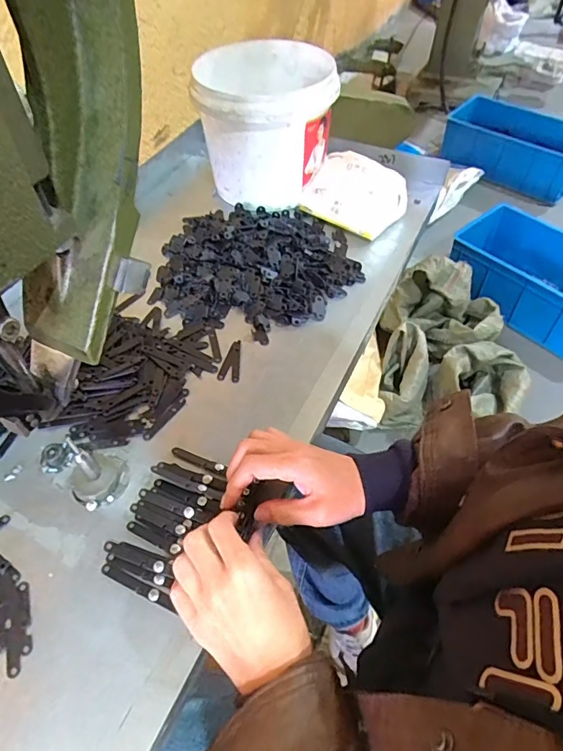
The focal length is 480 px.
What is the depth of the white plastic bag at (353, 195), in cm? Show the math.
Endpoints: (316, 174), (401, 217)
Actual size: about 12.4 cm
Apparent size = sqrt((401 - 316)^2 + (217 - 174)^2) = 95 px
Depth = focal length * actual size / apparent size = 480 * 12.4 / 95 = 62.7 cm
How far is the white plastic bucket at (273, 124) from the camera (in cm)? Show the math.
Endpoints: (267, 39), (267, 210)
Actual size: about 23.3 cm
Apparent size = 210 - 39 = 171 px
Depth = focal length * actual size / apparent size = 480 * 23.3 / 171 = 65.4 cm
